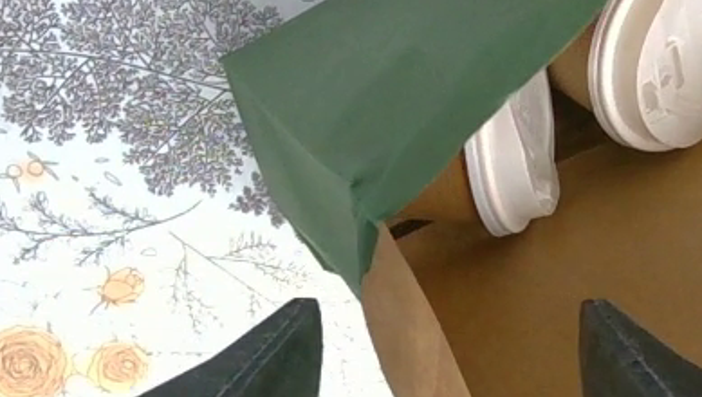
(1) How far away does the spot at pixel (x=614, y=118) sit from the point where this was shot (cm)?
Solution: 30.7 cm, roughly.
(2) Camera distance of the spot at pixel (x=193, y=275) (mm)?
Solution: Around 399 mm.
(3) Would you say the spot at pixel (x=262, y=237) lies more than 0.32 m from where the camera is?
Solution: yes
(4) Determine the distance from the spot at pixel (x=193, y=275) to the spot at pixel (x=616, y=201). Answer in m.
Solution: 0.208 m
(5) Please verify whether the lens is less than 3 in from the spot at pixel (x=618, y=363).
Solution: no
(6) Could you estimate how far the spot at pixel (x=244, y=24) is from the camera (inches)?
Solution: Depth: 15.5 in.
